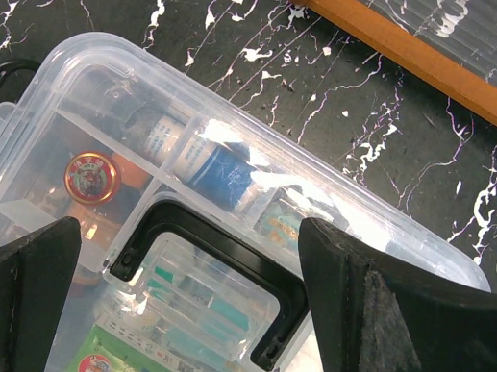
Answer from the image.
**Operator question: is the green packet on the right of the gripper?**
no

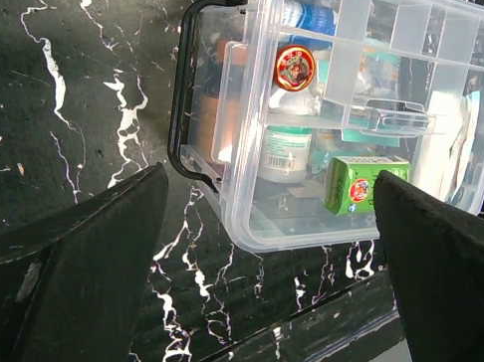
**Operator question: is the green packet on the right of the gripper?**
yes

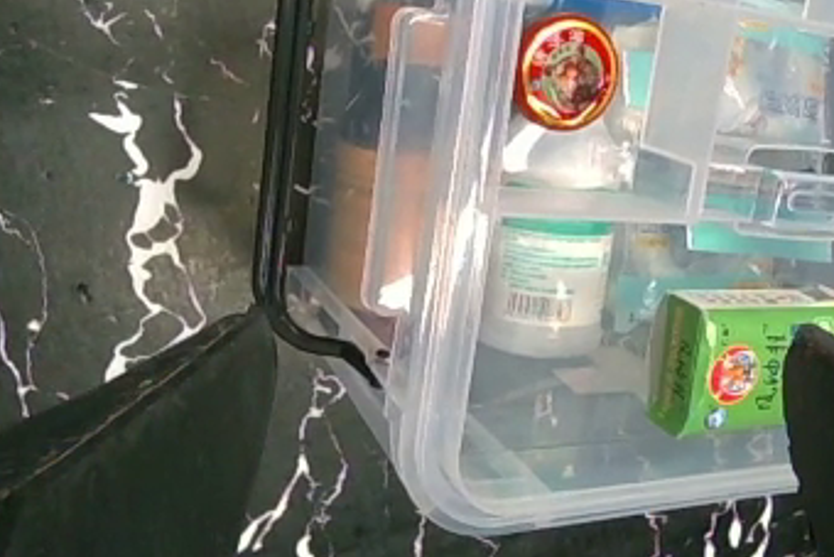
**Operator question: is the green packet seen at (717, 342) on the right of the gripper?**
yes

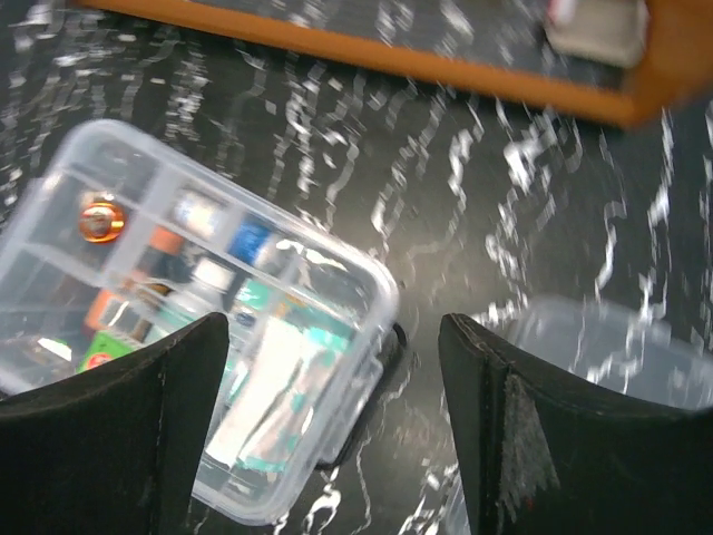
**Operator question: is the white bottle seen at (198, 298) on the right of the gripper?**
no

